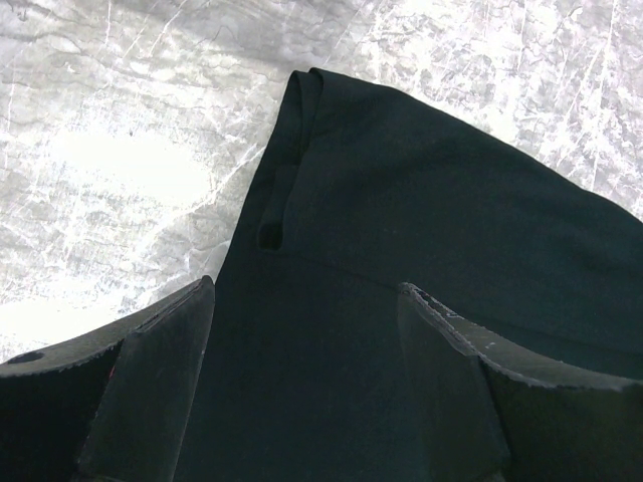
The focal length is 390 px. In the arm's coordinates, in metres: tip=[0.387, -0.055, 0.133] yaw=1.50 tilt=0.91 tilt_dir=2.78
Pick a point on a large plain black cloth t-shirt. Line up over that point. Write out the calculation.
Large plain black cloth t-shirt: at (378, 193)
Going straight down, the gripper lands at: (250, 266)
Offset right in the picture ≈ 0.090 m
Offset up in the picture ≈ 0.051 m
Picture right, in the arm's axes = (cos(yaw), sin(yaw)) = (cos(1.50), sin(1.50)) = (0.071, 0.997)
Picture up, in the arm's axes = (-sin(yaw), cos(yaw)) = (-0.997, 0.071)
Move = offset right × picture right + offset up × picture up = 0.090 × (0.071, 0.997) + 0.051 × (-0.997, 0.071) = (-0.044, 0.093) m
New position = tip + move = (0.387, -0.055) + (-0.044, 0.093) = (0.343, 0.038) m
Length of the move = √((-0.044)² + 0.093²) = 0.103 m
Lined up before moving (within 0.02 m)? 0.103 ≥ 0.02, so no
